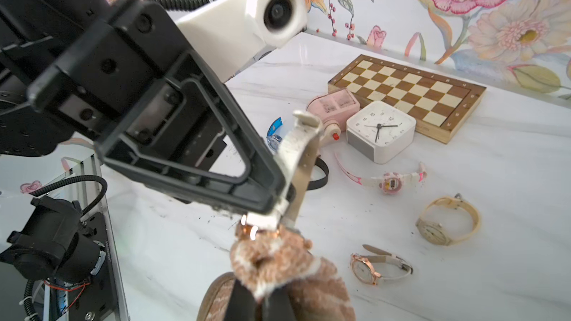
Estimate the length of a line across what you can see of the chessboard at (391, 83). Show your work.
True span ~ 24.4 cm
Opposite edges: (348, 65), (467, 116)
Span in pixels = sqrt((467 - 348)**2 + (116 - 65)**2) = 129 px
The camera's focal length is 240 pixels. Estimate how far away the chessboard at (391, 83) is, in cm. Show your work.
Distance = focal length * true span / span in pixels = 240 * 24.4 / 129 = 45.4 cm
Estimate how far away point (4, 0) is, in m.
0.115
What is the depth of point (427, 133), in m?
0.407
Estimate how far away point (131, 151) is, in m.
0.107
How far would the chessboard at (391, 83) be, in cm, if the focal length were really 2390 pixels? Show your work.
Distance = focal length * true span / span in pixels = 2390 * 24.4 / 129 = 452.1 cm
